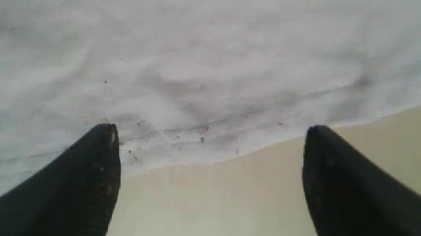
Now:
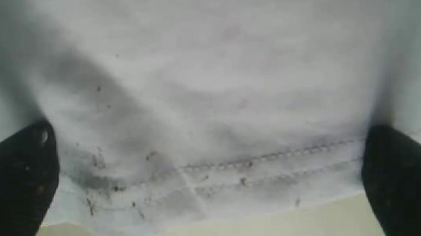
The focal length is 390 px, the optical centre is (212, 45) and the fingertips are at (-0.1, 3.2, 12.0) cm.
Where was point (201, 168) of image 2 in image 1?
[175, 131]
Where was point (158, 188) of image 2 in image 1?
[146, 143]
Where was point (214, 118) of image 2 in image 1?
[184, 98]
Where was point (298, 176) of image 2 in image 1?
[237, 133]
